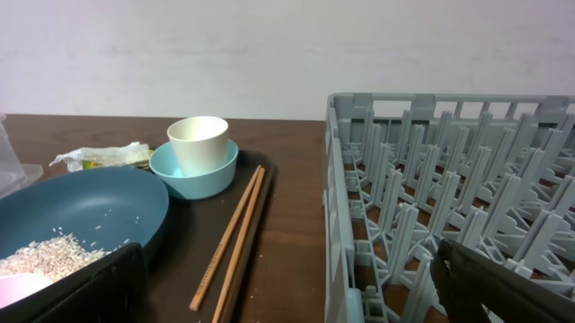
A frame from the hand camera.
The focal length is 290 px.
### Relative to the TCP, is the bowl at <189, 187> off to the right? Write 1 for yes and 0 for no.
0

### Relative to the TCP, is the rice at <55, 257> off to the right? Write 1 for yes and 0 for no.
0

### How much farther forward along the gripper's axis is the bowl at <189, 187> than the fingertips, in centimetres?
24.7 centimetres more.

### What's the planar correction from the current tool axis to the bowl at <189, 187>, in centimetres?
Go 12.2 centimetres left and 11.3 centimetres down.

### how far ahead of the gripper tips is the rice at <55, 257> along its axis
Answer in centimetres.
15.8 centimetres forward.

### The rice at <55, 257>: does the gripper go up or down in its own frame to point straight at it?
It's down.

